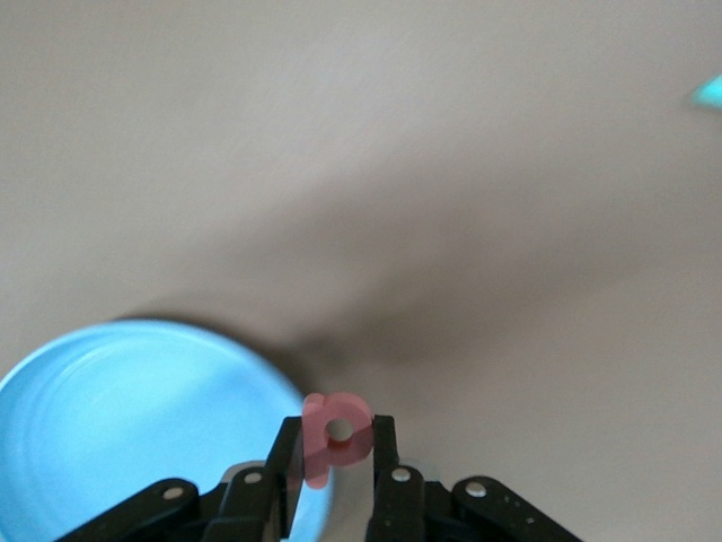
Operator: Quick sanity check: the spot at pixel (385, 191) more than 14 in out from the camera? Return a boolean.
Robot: false
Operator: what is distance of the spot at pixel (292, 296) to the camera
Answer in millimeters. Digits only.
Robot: 252
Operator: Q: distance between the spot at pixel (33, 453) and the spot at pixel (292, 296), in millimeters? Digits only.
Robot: 183
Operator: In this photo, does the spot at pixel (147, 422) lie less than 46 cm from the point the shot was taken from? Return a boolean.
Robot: true
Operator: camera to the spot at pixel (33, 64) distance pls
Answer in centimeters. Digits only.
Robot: 21.9
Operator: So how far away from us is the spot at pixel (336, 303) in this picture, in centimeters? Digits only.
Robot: 25.4
